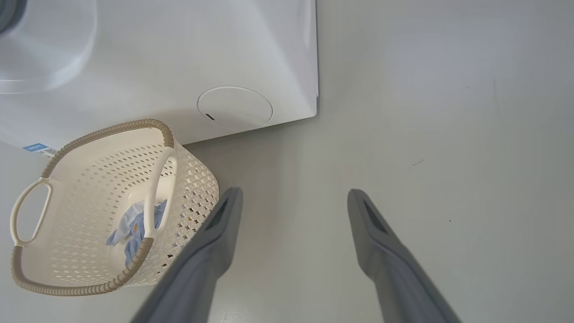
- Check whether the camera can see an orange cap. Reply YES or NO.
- NO
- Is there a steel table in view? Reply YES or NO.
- NO
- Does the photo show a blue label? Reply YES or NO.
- YES
